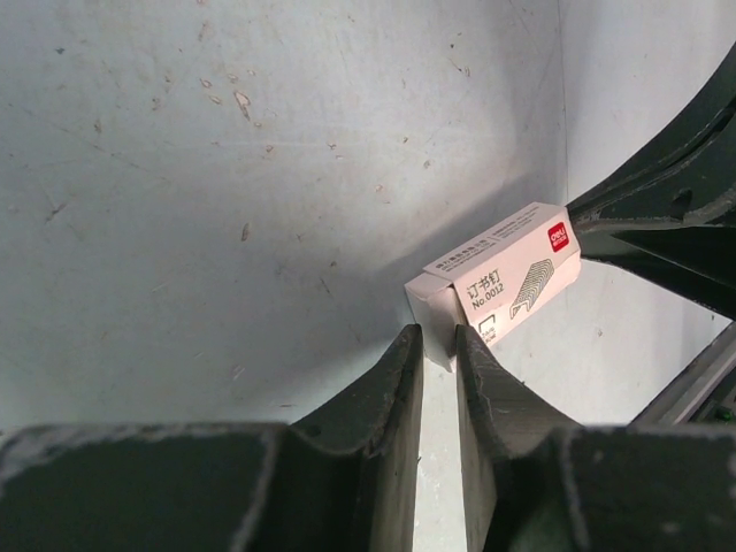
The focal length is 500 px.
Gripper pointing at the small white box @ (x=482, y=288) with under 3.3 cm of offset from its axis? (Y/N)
Y

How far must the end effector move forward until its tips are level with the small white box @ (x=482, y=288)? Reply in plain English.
Counting only the direction the gripper points, the small white box @ (x=482, y=288) is ahead of the jaw tips by 0.012 m.

